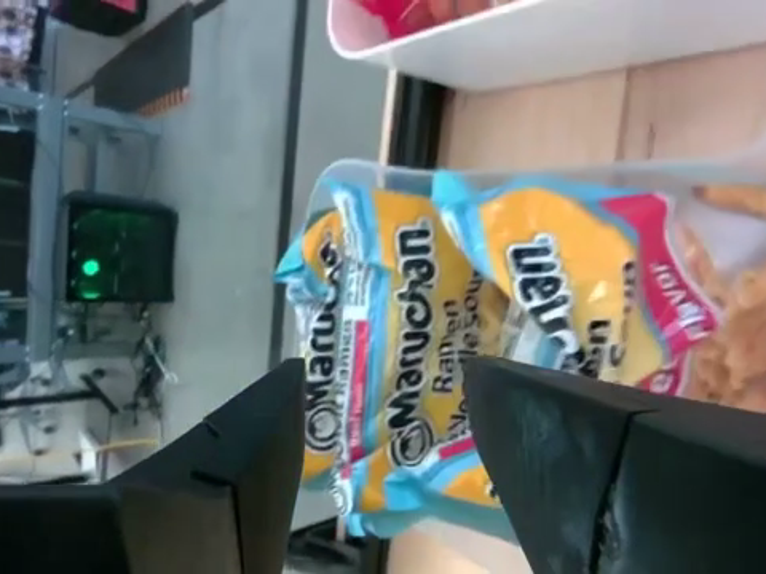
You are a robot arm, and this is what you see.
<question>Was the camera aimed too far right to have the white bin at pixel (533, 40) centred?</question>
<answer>no</answer>
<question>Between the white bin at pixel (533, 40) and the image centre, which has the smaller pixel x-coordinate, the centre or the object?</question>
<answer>the centre</answer>
